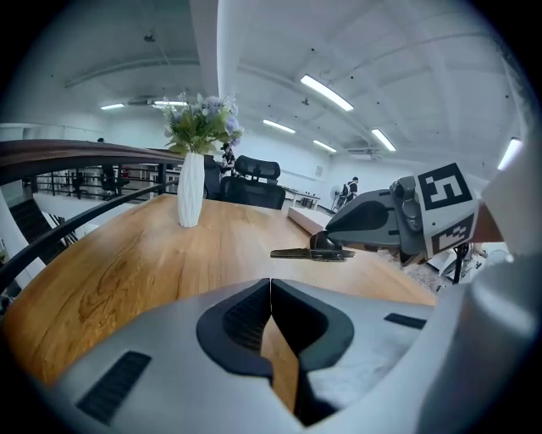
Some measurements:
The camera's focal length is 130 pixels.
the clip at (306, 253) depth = 0.20 meters
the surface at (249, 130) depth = 4.57 meters
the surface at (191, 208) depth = 0.32 meters
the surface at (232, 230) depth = 0.40 meters
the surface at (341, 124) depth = 3.39 meters
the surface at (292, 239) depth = 0.44 meters
